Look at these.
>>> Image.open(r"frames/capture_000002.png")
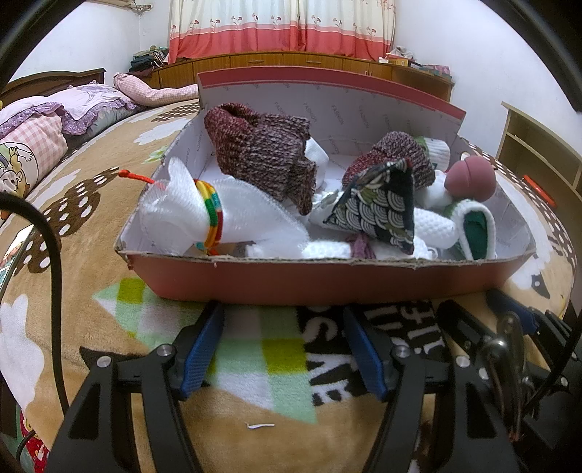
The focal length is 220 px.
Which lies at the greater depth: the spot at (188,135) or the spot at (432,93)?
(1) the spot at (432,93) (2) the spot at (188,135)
1
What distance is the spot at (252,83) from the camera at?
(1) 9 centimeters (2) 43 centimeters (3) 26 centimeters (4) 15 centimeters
4
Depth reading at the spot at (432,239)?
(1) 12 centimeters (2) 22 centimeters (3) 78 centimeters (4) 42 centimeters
1
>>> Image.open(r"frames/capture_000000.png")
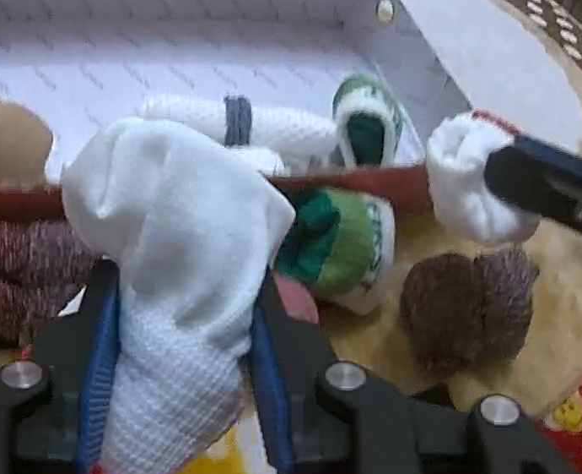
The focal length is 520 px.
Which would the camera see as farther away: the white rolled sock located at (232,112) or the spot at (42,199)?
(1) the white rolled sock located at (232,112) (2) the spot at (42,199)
1
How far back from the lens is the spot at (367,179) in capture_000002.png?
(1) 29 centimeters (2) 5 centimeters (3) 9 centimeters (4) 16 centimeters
3
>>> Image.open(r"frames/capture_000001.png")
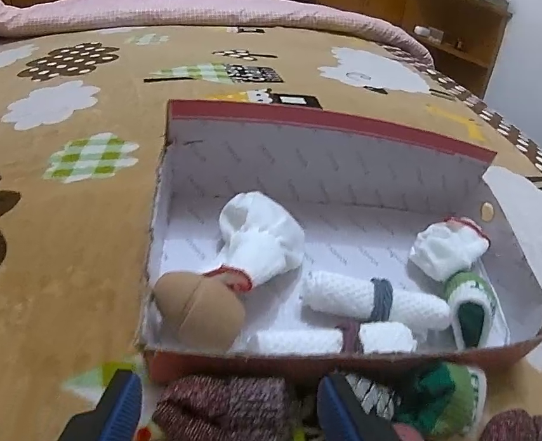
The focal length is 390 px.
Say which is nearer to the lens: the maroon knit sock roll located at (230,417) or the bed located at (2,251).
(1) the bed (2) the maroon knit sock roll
2
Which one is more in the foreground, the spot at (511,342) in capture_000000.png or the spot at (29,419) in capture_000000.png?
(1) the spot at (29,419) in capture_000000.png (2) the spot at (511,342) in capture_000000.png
1
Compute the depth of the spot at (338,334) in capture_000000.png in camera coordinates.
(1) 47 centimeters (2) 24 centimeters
2
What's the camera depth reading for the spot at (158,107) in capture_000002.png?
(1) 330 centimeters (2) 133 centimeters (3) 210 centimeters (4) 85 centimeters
4
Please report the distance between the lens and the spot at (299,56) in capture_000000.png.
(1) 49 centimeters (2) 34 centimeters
2
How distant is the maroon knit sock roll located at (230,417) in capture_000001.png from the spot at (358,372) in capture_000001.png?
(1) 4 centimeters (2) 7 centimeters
2
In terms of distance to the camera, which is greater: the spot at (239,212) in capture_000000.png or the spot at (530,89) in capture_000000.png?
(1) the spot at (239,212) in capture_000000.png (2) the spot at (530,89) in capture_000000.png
2
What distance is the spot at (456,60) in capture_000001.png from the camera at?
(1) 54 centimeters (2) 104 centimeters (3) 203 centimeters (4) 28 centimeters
3
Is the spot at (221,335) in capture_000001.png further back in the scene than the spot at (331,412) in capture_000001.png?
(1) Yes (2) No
1
